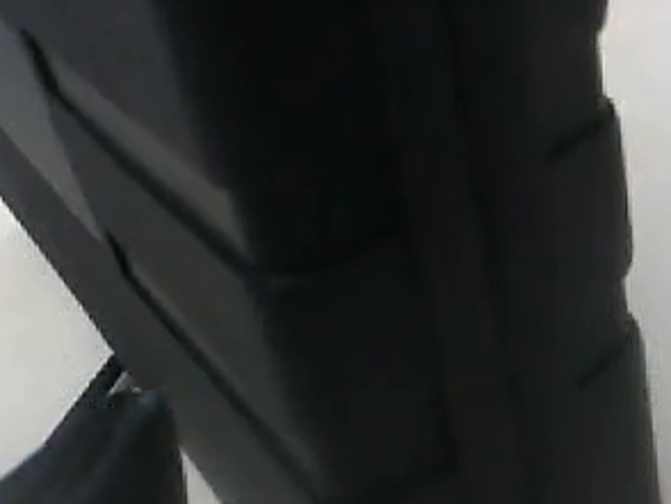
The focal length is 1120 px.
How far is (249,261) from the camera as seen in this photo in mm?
130

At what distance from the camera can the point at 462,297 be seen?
0.138m

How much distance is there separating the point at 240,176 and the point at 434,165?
0.074ft

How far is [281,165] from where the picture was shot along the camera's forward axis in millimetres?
120

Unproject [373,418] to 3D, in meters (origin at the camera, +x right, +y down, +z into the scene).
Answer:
(0.005, 0.021, 0.140)

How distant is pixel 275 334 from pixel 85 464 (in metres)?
0.033

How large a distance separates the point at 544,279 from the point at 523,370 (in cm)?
1.3

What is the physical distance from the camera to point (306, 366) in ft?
0.439

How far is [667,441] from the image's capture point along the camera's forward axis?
0.761 ft

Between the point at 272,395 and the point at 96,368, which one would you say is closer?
the point at 272,395

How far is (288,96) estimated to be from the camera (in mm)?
117

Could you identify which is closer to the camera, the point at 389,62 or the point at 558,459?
the point at 389,62

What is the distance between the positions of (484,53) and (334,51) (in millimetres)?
18

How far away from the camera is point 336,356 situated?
13.4 centimetres

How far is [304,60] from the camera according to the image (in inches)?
4.55

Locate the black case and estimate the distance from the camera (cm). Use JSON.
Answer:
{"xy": [345, 242], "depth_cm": 12.7}

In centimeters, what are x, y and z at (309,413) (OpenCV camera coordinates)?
(-0.3, 2.0, 13.8)

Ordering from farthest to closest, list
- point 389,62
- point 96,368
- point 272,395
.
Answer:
point 96,368 → point 272,395 → point 389,62
